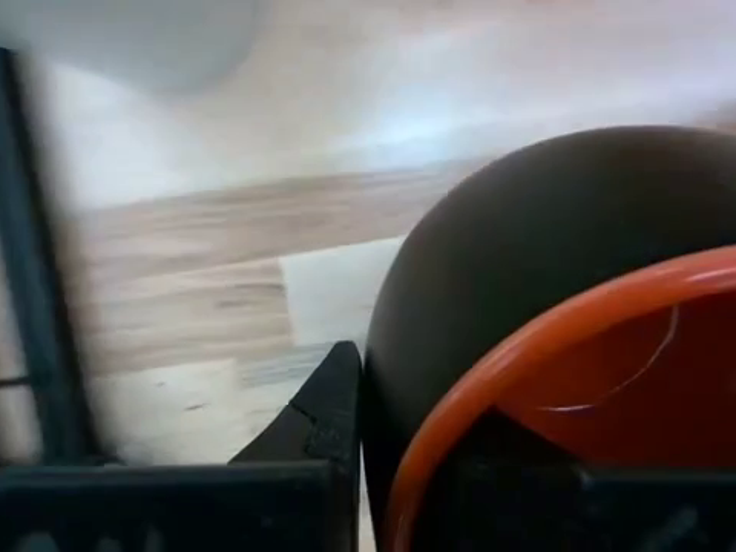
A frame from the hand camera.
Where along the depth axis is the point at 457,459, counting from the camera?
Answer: 0.061 m
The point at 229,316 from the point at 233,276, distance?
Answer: 0.020 m
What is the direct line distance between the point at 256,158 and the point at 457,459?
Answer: 0.207 m
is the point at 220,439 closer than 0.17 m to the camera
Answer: Nope
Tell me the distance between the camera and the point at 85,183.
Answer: 0.234 m
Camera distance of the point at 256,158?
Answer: 0.240 m
